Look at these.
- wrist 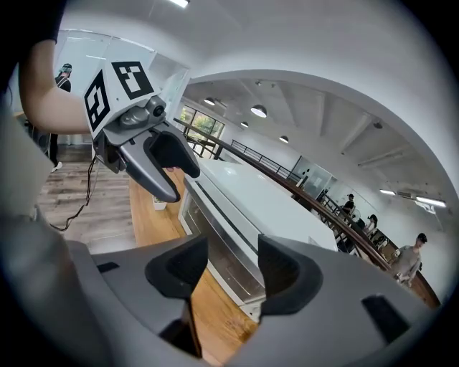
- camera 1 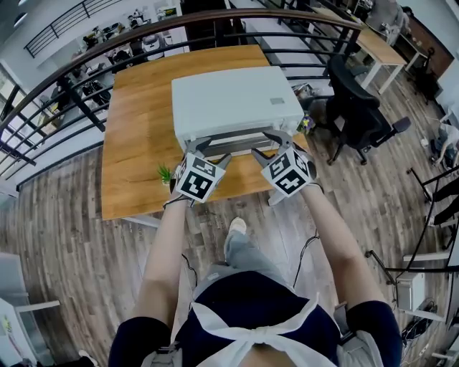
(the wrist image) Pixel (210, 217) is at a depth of 16.6 cm.
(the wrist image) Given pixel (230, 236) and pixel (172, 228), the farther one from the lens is pixel (172, 228).
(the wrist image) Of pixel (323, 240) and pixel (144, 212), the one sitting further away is pixel (144, 212).
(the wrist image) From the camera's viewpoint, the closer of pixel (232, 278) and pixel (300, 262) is pixel (300, 262).
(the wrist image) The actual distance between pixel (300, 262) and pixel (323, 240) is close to 23.0 cm.
